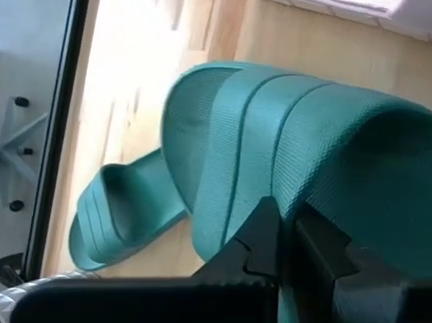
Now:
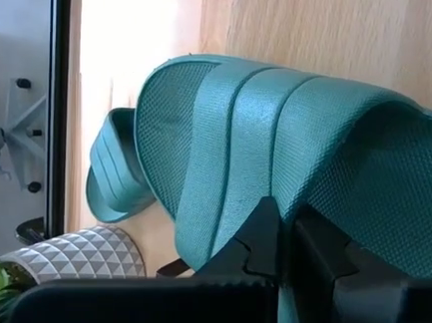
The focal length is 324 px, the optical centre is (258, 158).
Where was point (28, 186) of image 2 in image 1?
[10, 205]
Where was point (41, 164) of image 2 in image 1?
[28, 184]
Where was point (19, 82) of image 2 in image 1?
[17, 100]
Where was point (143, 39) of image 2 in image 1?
[141, 99]
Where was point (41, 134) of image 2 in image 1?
[33, 152]
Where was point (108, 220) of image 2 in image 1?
[86, 268]
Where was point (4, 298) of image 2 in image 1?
out of view
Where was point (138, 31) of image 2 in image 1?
[137, 92]
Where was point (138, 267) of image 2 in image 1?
hidden
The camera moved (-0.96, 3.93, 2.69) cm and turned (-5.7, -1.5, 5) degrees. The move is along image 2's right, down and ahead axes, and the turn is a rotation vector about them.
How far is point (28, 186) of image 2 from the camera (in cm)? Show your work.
In image 1: (10, 205)
Lens distortion: small
With the camera's turn undone = (10, 205) rotated by (5.7, 1.5, -5) degrees = (30, 192)
Shift in y = 192 - 186 = 6 px, too small to triangulate
Estimated depth: about 190.6 cm
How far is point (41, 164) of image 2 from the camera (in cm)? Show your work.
In image 1: (28, 184)
Lens distortion: small
With the camera's turn undone = (28, 184) rotated by (5.7, 1.5, -5) degrees = (43, 171)
Shift in y = 171 - 164 = 7 px, too small to triangulate
Estimated depth: about 190.6 cm
